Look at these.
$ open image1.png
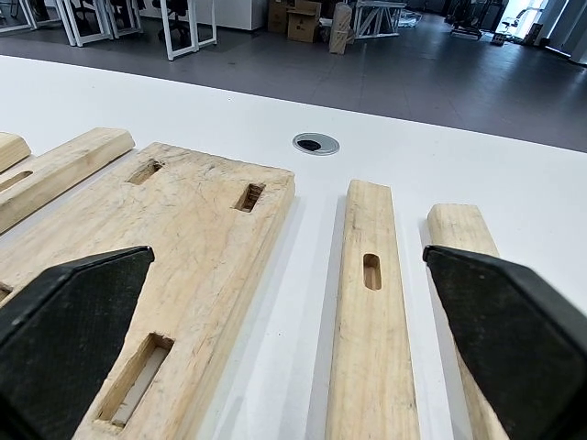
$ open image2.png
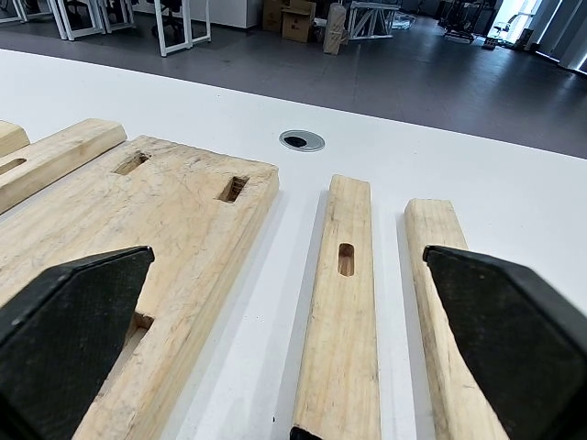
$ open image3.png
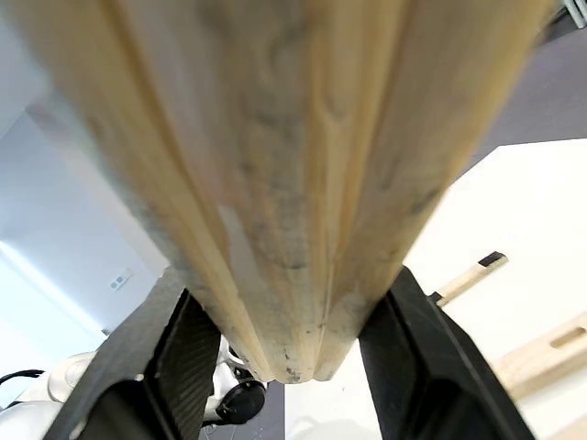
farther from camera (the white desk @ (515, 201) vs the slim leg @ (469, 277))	the white desk
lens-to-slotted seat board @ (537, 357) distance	264 mm
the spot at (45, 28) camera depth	29 mm
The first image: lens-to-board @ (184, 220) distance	187 mm
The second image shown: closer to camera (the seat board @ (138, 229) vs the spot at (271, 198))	the seat board @ (138, 229)
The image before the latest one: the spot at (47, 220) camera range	171 mm
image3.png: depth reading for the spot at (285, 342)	78 mm
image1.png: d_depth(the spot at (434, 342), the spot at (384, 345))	28 mm
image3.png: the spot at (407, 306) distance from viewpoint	62 mm
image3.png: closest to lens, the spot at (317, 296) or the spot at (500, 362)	the spot at (317, 296)
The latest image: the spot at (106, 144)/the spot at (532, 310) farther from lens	the spot at (532, 310)
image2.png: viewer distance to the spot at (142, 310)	135 mm
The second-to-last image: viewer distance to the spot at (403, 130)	411 mm
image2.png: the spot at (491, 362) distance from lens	65 mm
